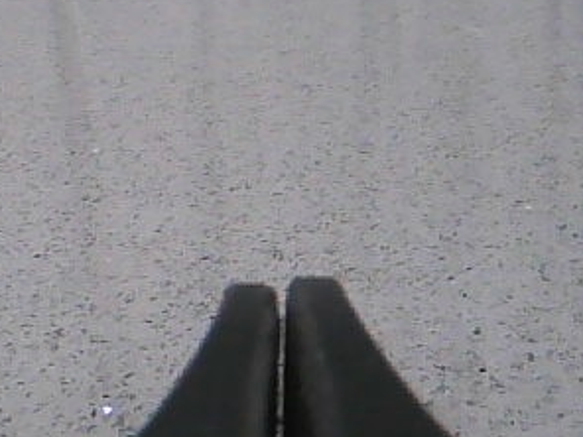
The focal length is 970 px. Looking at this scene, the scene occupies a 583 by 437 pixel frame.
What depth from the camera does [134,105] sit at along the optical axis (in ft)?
1.726

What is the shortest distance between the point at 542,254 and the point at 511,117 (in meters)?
0.134

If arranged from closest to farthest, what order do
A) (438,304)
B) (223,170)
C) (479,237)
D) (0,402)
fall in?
(0,402)
(438,304)
(479,237)
(223,170)

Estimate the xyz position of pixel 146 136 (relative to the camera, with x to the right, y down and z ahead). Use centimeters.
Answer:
(-7.3, -4.1, 48.4)

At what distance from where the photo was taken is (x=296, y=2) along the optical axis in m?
0.676

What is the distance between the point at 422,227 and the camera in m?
0.386

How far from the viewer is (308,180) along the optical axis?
16.89 inches

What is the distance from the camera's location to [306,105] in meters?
0.510

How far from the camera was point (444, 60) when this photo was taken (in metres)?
0.558

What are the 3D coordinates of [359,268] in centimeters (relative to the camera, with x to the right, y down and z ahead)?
(2.5, 1.8, 36.2)

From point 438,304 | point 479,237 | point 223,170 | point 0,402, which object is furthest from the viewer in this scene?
point 223,170

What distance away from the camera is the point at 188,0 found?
69.7 centimetres

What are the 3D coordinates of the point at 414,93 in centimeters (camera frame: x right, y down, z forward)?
(6.5, -6.7, 51.6)

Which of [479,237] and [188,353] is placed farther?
[479,237]

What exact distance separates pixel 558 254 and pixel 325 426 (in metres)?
0.288

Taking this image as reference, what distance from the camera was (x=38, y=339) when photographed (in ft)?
1.100

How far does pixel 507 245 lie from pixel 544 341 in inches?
2.39

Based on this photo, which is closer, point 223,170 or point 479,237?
point 479,237

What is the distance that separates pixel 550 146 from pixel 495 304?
135 mm

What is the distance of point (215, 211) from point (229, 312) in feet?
0.986

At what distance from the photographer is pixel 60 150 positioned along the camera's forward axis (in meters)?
0.475

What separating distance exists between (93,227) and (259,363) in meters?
0.315

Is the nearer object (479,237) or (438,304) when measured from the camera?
(438,304)
